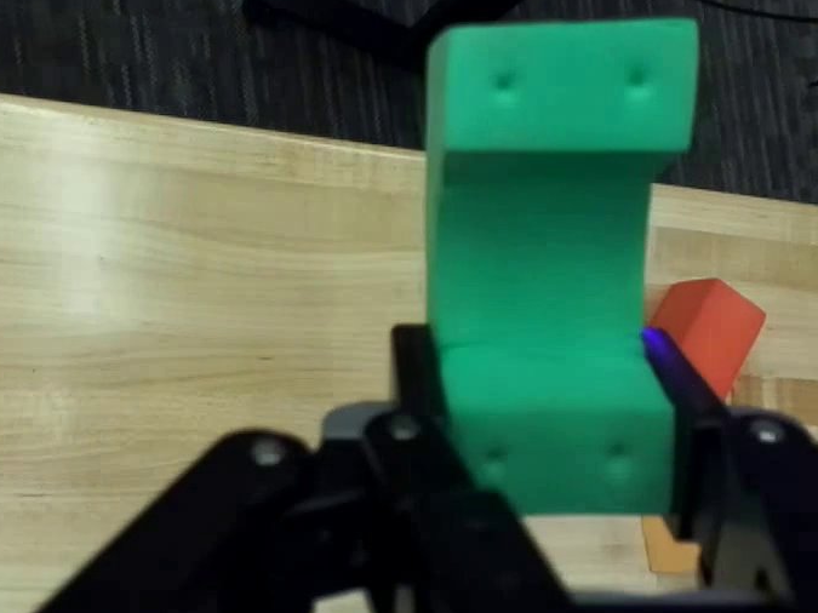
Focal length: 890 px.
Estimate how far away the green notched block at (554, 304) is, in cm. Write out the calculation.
Real size: about 7.8 cm
Edges: (548, 512), (563, 23)
Apparent size = sqrt((563 - 548)^2 + (512 - 23)^2) = 489 px
Distance from the camera = focal length * real size / apparent size = 890 * 7.8 / 489 = 14.2 cm
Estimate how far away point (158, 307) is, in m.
0.41
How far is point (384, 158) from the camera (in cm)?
45.2
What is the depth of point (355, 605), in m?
0.43
